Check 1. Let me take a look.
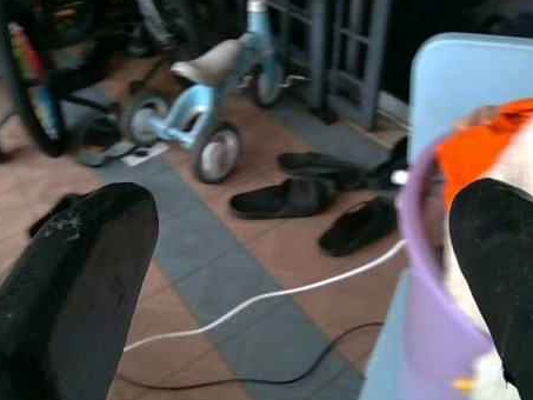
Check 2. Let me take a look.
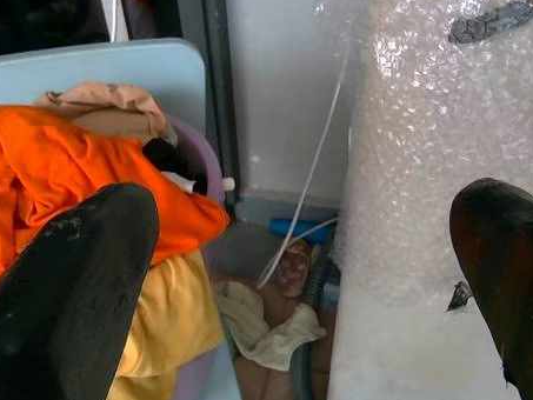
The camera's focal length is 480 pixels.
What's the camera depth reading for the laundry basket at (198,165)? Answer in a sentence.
That's 20 inches.
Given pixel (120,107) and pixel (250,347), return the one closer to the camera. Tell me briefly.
Should be pixel (120,107).
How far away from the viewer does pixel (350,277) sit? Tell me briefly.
19 inches from the camera.
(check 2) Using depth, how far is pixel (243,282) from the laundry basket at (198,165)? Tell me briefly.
Straight line: 25 inches.
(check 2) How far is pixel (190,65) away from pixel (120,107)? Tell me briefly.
Estimated: 6 inches.
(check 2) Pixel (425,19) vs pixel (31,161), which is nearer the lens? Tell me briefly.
Pixel (425,19), I think.
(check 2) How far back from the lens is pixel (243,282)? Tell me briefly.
Maybe 43 inches.
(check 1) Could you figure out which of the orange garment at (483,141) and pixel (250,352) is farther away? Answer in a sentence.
Pixel (250,352) is more distant.
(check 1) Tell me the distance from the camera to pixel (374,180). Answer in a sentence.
It's 48 inches away.
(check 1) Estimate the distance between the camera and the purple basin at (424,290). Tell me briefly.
Roughly 14 inches.
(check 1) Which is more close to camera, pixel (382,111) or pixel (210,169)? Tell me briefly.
Pixel (210,169), by the look of it.
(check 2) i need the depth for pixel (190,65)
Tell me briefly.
24 inches.
